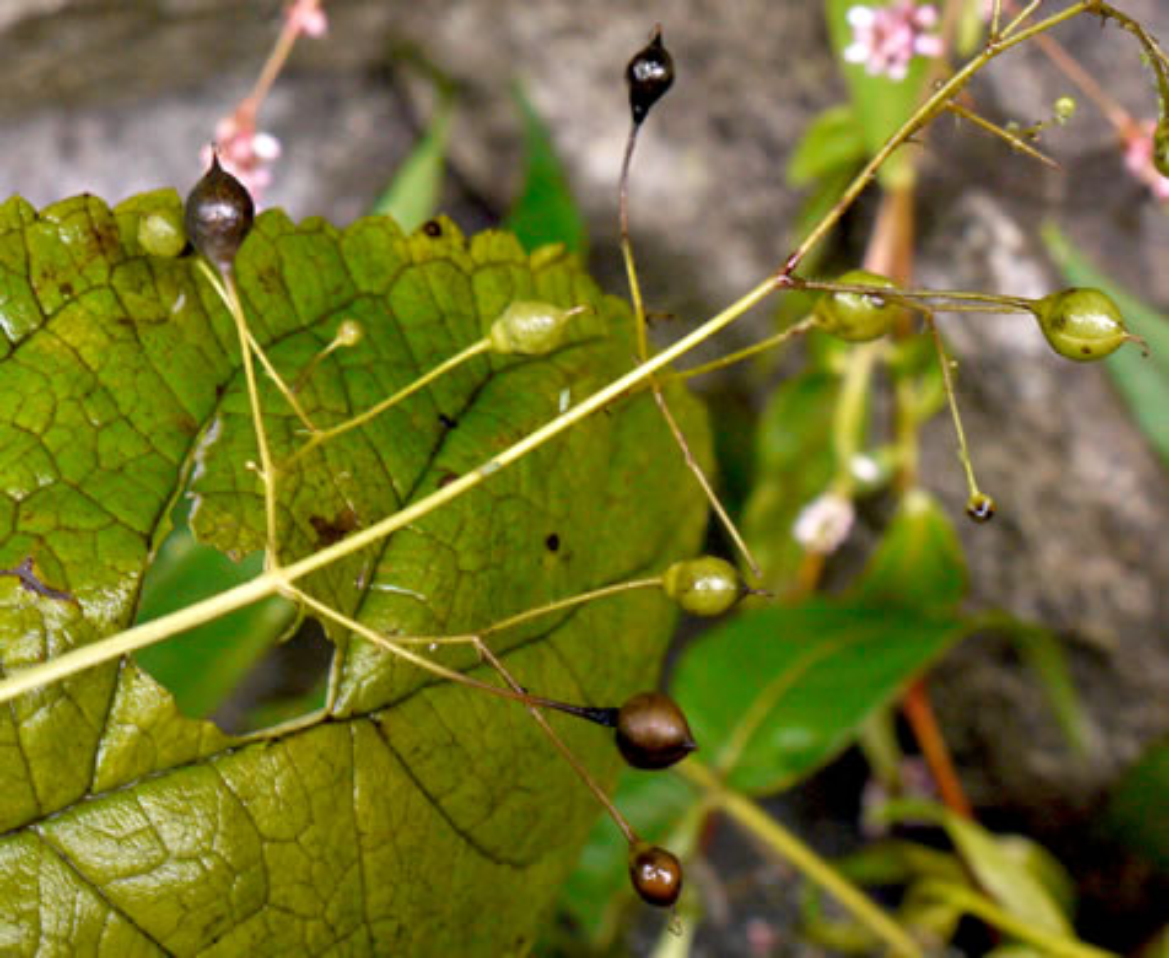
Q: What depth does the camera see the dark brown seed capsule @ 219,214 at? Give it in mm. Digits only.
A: 120
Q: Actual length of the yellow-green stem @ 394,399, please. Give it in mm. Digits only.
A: 15
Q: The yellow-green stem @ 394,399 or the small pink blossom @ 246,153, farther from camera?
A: small pink blossom
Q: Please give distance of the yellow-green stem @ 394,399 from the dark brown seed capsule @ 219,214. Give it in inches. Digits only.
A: 0.6
